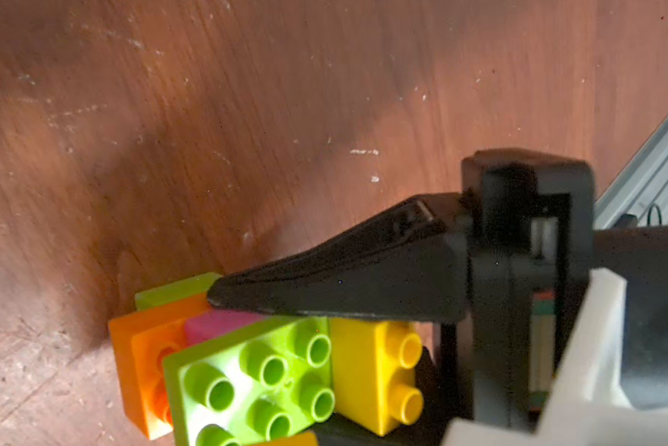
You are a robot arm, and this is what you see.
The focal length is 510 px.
<question>A curtain drawn sideways across the camera's view hides the green block seen at column 246, row 383 sooner than the seated yellow brick seen at column 378, row 349. Was it drawn from the right or left?</question>
<answer>left</answer>
<question>If you widened the canvas to add room next to the green block seen at column 246, row 383 on the side away from the seated yellow brick seen at column 378, row 349, which edge would you extend, right or left?</question>
<answer>left</answer>
